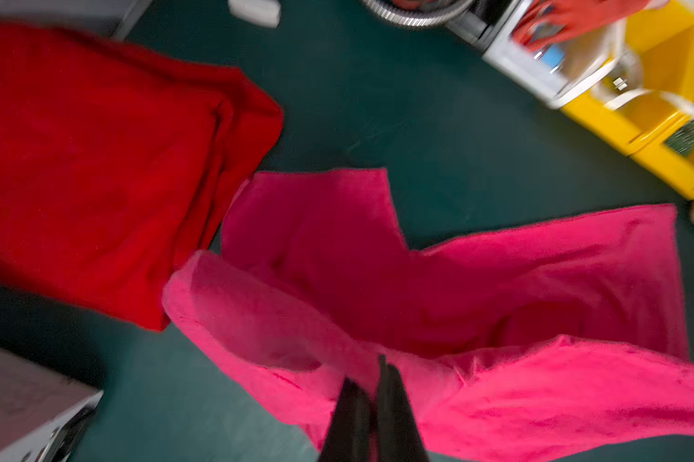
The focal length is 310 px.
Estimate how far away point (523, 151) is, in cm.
40.0
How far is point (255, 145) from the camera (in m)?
0.315
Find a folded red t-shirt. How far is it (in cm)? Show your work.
Pixel: (81, 170)
Endpoints: (69, 304), (132, 44)
Apparent size = sqrt((132 - 69)^2 + (304 - 44)^2) = 268 px
Actual size: about 23.1 cm
Depth = focal length * actual size / apparent size = 310 * 23.1 / 268 = 26.7 cm
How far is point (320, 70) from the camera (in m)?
0.353
